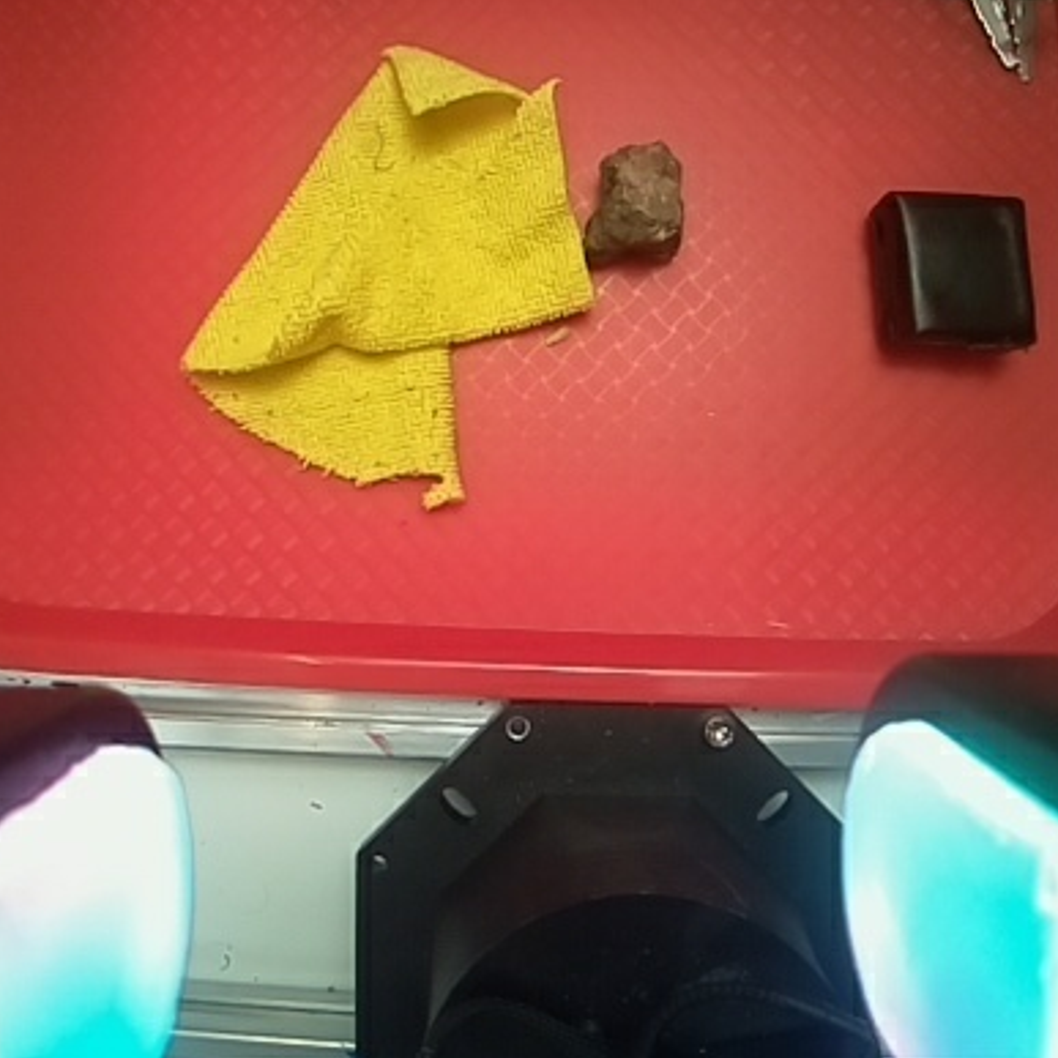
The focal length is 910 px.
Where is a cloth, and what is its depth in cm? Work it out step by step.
Position in the image: (395, 269)
Edge pixels: (300, 460), (548, 83)
Size in the image = √((548 - 300)² + (460 - 83)²) = 451 px
Actual size ≈ 14.5 cm
Distance = focal length × actual size / size in the image = 910 × 14.5 / 451 = 29.3 cm
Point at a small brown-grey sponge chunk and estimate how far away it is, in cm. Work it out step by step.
Position in the image: (638, 203)
Edge pixels: (594, 206), (682, 206)
Size in the image = 682 - 594 = 88 px
Actual size ≈ 2.7 cm
Distance = focal length × actual size / size in the image = 910 × 2.7 / 88 = 27.9 cm
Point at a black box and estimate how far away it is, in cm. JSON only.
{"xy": [952, 269], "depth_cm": 27.6}
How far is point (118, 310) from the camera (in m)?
0.305
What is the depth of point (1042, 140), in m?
0.296
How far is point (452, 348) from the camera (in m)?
0.298
